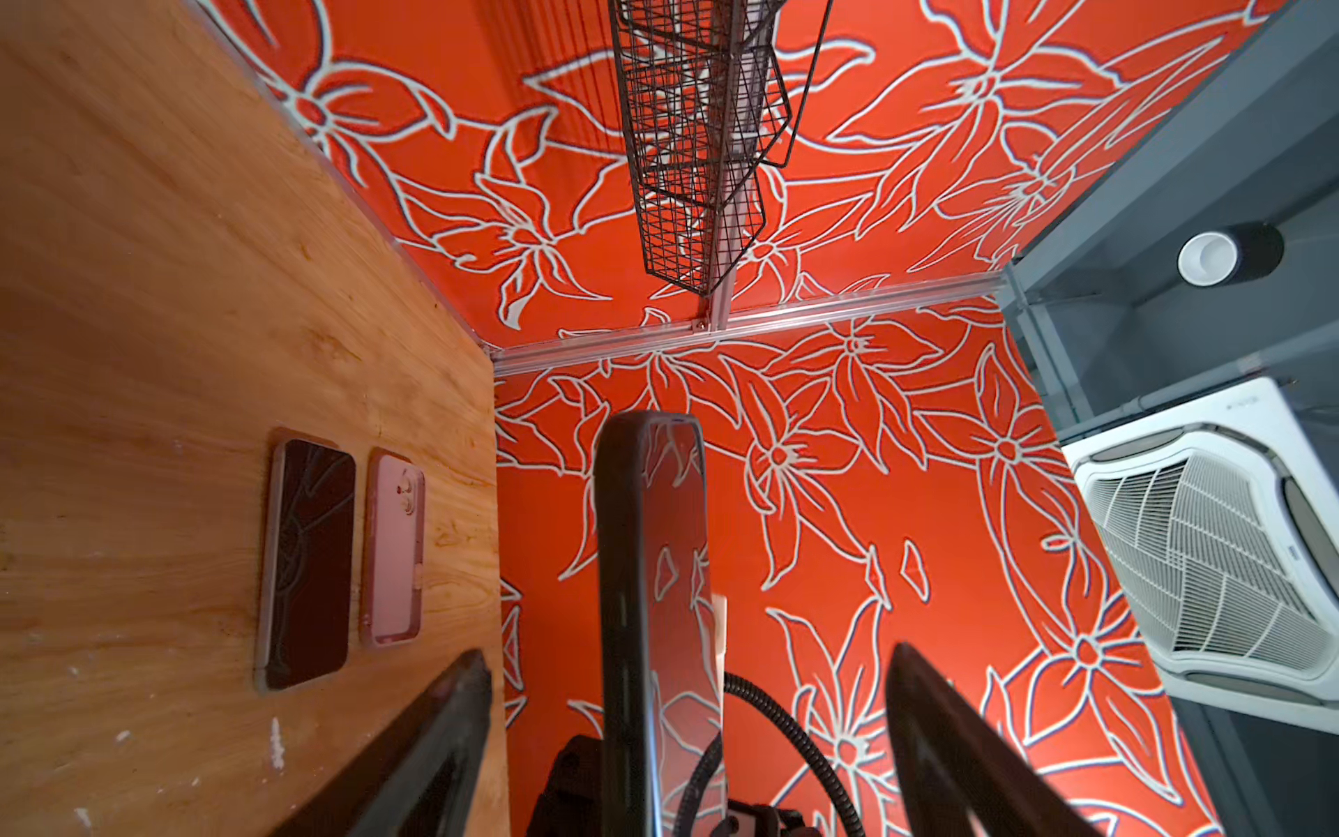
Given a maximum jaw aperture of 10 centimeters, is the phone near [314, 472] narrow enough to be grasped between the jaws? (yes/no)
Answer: yes
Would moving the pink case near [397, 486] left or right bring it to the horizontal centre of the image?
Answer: right
